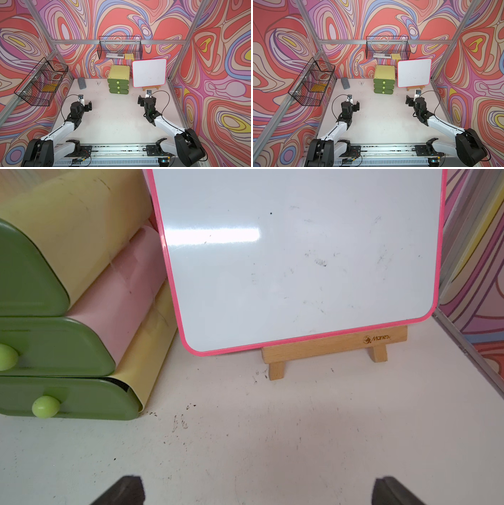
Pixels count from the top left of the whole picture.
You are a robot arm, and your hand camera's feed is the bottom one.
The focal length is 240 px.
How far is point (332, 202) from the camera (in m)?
0.284
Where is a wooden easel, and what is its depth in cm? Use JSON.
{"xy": [335, 348], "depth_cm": 31.1}
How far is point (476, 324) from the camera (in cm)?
41.9
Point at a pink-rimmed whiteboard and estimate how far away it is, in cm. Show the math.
Position in the image: (298, 244)
Opposite edges: (166, 260), (439, 260)
Size in pixels = 439 - 166 = 273 px
Real size ≈ 34.8 cm
Depth = focal length · real size / size in pixels = 240 · 34.8 / 273 = 30.6 cm
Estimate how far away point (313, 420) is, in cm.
30.0
